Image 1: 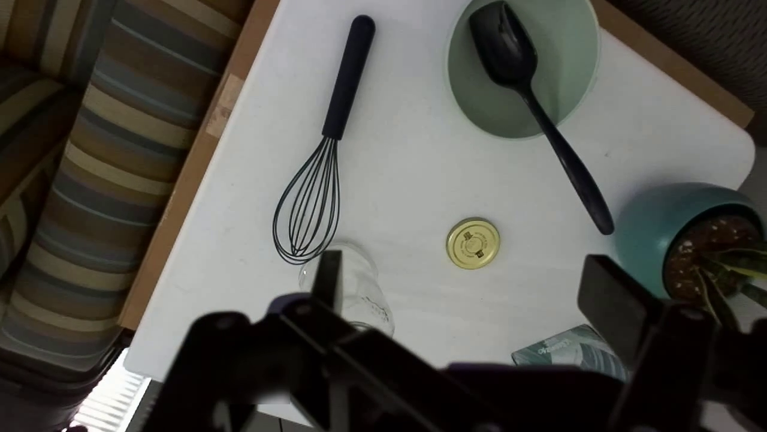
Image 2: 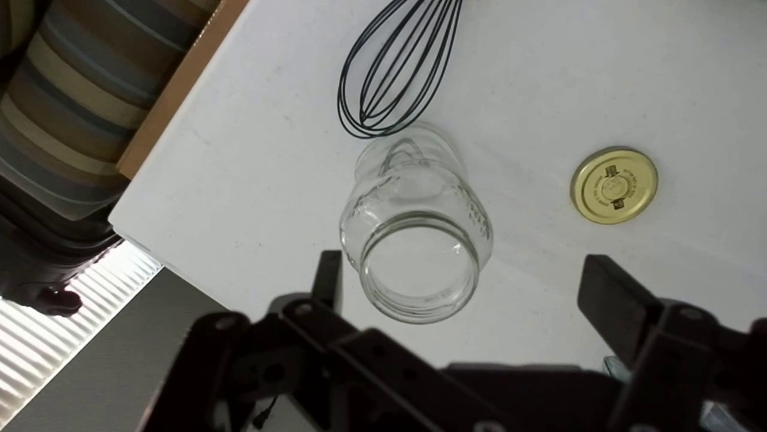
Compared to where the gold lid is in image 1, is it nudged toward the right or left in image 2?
right
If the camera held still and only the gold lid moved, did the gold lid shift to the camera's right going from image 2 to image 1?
no
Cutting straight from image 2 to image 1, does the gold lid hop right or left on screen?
left
